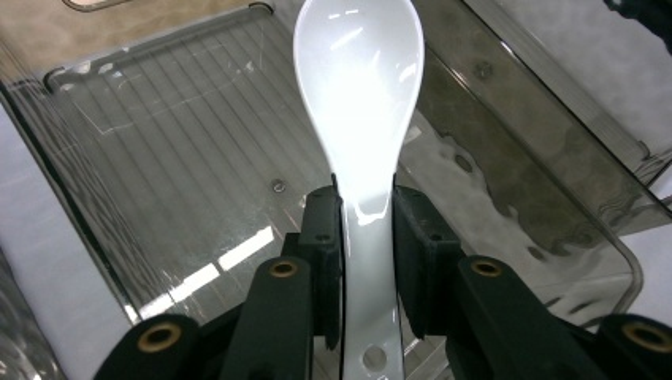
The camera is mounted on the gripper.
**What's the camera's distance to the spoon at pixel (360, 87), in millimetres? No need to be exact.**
88

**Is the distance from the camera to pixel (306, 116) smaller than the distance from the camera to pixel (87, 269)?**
No.

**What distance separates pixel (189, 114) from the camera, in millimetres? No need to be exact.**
200

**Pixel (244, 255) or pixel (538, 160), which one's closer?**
pixel (538, 160)

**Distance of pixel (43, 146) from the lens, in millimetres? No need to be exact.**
176

